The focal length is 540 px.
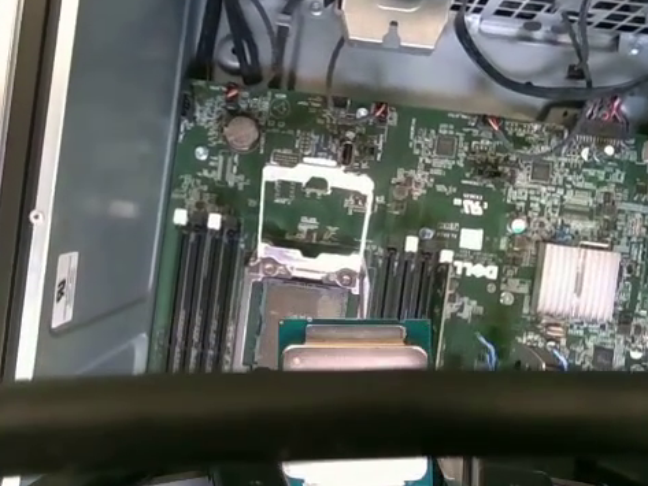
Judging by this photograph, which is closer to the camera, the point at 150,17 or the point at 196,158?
the point at 150,17

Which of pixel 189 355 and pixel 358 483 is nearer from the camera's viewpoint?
pixel 358 483

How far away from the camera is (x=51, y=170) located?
0.589 ft

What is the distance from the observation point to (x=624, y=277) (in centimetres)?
32.7

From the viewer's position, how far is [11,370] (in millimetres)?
184

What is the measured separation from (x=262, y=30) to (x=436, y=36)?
0.457ft

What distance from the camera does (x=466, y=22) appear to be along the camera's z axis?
1.094 feet

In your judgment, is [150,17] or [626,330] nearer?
[150,17]

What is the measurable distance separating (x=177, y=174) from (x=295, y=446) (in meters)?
0.28

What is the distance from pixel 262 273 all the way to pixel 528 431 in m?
0.26

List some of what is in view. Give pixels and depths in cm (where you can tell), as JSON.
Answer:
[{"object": "cpu cover", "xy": [314, 171]}, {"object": "green motherboard", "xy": [518, 185], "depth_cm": 32.5}, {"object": "silver heatsink", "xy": [580, 278], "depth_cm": 31.8}]

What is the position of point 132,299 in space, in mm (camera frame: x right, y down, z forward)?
(-106, 31, 298)

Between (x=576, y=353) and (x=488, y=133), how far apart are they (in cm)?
14.3

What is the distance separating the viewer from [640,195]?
0.32 m

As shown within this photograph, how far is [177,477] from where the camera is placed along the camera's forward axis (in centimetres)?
9.9

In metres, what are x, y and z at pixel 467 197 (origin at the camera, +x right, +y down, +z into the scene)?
(0.086, -0.027, 0.325)

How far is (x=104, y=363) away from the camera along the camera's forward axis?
0.894 ft

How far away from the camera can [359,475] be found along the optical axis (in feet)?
0.51
